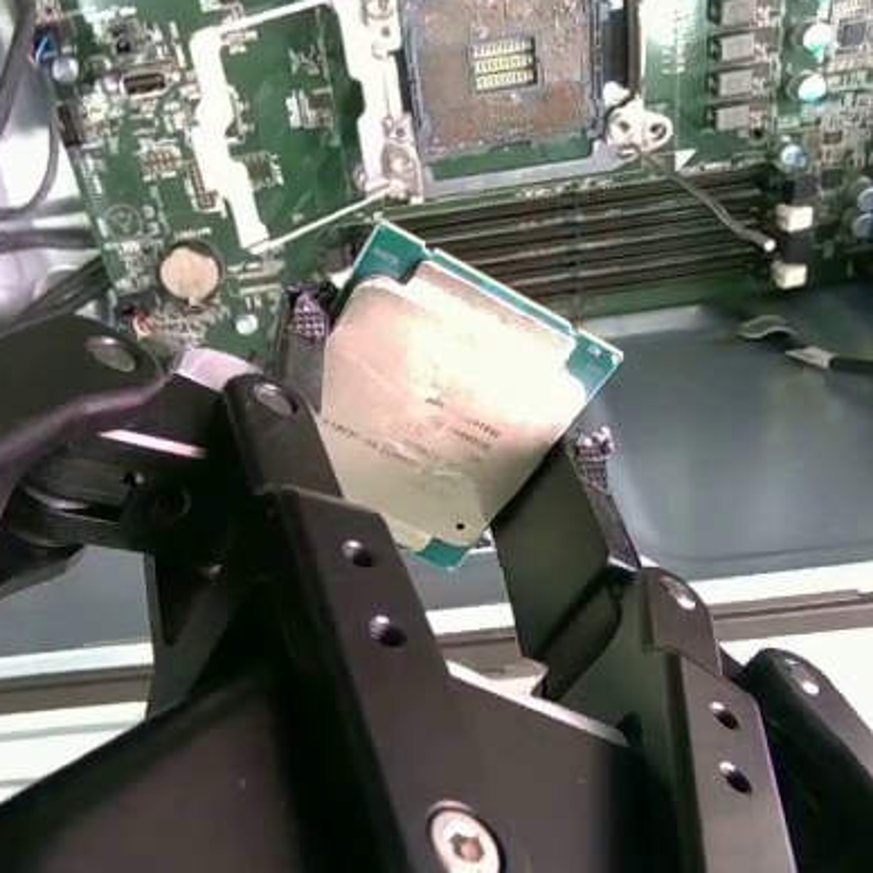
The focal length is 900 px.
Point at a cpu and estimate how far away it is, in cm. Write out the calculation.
Position in the image: (444, 401)
Edges: (324, 340), (536, 463)
Apparent span = √((536 - 324)² + (463 - 340)²) = 245 px
Physical span ≈ 4.2 cm
Distance from the camera = focal length · physical span / apparent span = 900 · 4.2 / 245 = 15.4 cm
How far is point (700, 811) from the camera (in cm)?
8.0
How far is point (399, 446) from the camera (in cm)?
15.2
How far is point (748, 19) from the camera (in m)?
0.260
